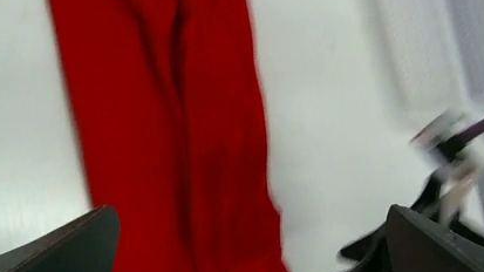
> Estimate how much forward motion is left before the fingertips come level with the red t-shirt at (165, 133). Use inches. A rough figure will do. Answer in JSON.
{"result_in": 8}
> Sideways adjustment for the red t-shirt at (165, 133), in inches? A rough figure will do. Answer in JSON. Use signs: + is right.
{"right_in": -3}
